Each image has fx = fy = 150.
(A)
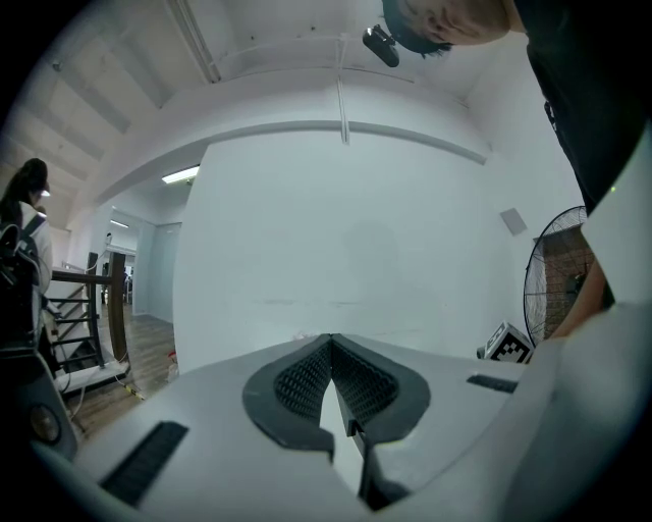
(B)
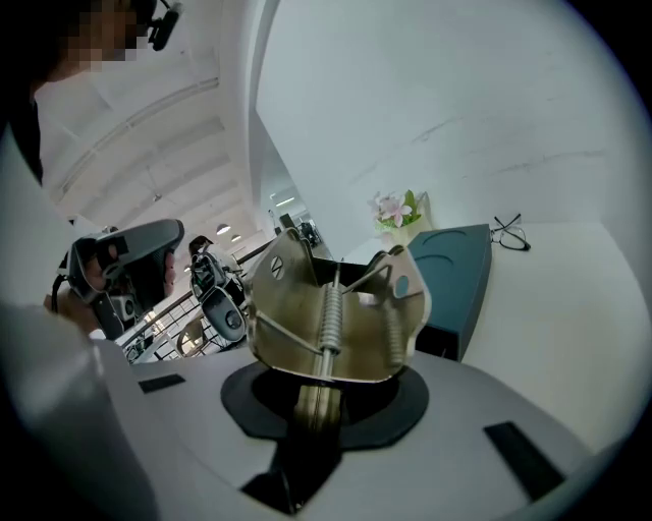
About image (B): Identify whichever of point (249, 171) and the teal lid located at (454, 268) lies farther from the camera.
Point (249, 171)
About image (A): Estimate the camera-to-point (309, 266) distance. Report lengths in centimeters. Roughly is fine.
73 cm
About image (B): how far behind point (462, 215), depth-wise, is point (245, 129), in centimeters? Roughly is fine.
88 cm
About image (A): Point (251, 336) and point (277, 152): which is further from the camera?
Point (277, 152)
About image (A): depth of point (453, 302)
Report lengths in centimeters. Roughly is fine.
71 cm
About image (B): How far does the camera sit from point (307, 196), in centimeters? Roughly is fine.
111 cm
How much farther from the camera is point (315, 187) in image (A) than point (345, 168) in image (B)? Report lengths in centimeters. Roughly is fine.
15 cm
